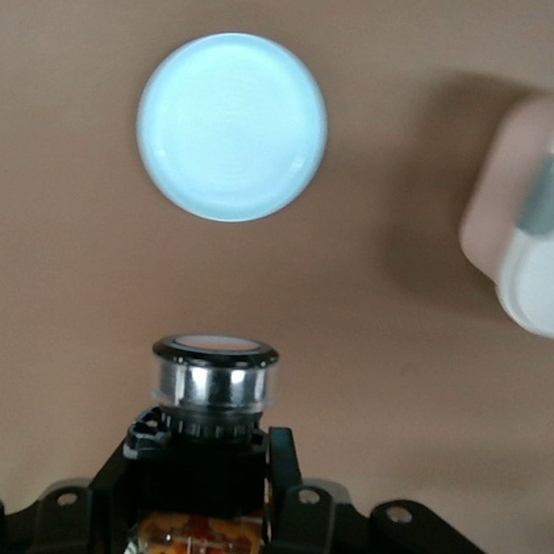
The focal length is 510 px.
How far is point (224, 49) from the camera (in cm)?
49.6
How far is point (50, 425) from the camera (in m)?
0.65
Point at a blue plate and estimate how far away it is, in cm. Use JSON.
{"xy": [232, 124], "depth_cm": 52.5}
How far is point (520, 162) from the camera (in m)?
0.48
